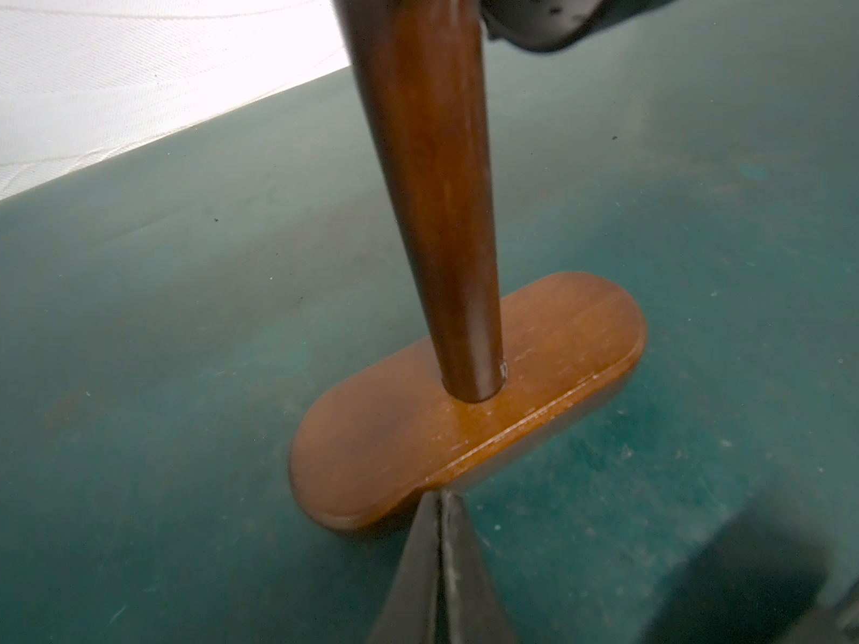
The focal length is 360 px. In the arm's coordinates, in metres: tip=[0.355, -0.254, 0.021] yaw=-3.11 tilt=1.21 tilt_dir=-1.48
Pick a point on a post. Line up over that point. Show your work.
Post: pixel (413, 41)
Where the gripper would land: (448, 527)
Gap right in the picture ≈ 0.011 m (as if seen from straight overhead; perspective puts the point's pixel left of the landing spot)
Gap up in the picture ≈ 0.030 m
Picture right, in the arm's axes = (cos(yaw), sin(yaw)) = (cos(-3.11), sin(-3.11)) = (-1.000, -0.032)
Picture up, in the arm's axes = (-sin(yaw), cos(yaw)) = (0.032, -1.000)
Move = gap right · picture right + gap up · picture up = 0.011 · (-1.000, -0.032) + 0.030 · (0.032, -1.000) = (-0.010, -0.030) m
Target = tip + move = (0.355, -0.254) + (-0.010, -0.030) = (0.345, -0.284) m
Distance to move = √((-0.010)² + (-0.030)²) = 0.032 m
Lined up before the move (within 0.02 m)? 0.032 ≥ 0.02, so no
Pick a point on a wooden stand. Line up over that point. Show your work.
Wooden stand: pixel (413, 427)
Where the gripper would land: (448, 527)
Gap right in the picture ≈ -0.008 m
Gap up in the picture ≈ 0.022 m
Picture right, in the arm's axes = (cos(yaw), sin(yaw)) = (cos(-3.11), sin(-3.11)) = (-1.000, -0.032)
Picture up, in the arm's axes = (-sin(yaw), cos(yaw)) = (0.032, -1.000)
Move = gap right · picture right + gap up · picture up = -0.008 · (-1.000, -0.032) + 0.022 · (0.032, -1.000) = (0.009, -0.022) m
Target = tip + move = (0.355, -0.254) + (0.009, -0.022) = (0.364, -0.276) m
Distance to move = √(0.009² + (-0.022)²) = 0.024 m
Lined up before the move (within 0.02 m)? 0.024 ≥ 0.02, so no
